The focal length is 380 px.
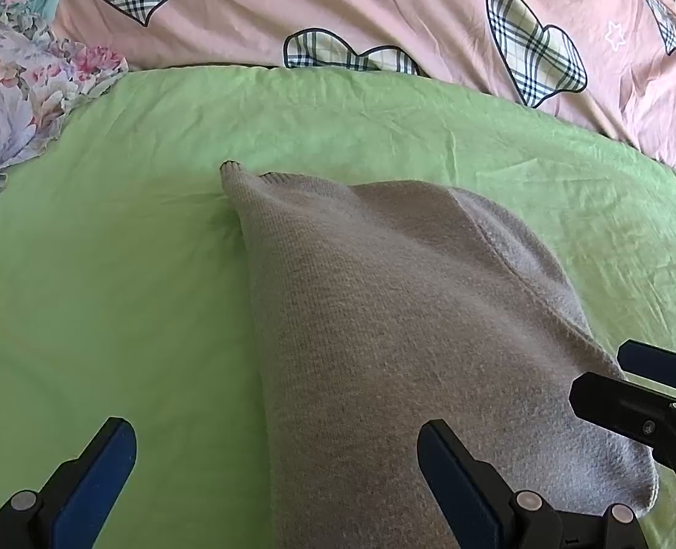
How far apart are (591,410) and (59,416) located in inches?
10.11

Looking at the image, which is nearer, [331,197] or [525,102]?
[331,197]

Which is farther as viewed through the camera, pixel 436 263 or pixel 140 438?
pixel 436 263

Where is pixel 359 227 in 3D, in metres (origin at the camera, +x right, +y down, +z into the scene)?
(0.014, -0.029, 0.233)

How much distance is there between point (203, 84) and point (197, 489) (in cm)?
45.9

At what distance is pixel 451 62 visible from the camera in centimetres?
48.7

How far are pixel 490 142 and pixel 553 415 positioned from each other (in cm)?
38.5

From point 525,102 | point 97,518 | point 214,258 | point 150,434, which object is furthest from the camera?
point 525,102

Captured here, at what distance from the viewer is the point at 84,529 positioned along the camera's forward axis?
0.056 metres

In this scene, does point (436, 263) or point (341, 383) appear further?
point (436, 263)

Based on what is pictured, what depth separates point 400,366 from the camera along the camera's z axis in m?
0.150

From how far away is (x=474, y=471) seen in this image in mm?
81

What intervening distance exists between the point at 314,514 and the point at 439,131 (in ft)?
1.412

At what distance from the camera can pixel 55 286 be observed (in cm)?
21.7

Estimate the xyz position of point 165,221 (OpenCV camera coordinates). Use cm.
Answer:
(-13.5, -4.5, 27.6)

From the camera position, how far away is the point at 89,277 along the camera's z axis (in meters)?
0.228

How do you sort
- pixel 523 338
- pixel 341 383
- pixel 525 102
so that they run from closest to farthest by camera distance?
1. pixel 341 383
2. pixel 523 338
3. pixel 525 102

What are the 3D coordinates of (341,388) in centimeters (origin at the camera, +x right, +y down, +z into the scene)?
(0.2, 4.4, 14.1)

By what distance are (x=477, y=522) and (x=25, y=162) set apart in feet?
1.661

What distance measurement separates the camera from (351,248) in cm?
19.5

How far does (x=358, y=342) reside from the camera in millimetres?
153

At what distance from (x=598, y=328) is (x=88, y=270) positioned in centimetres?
43.3

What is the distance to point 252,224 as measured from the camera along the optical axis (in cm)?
21.6
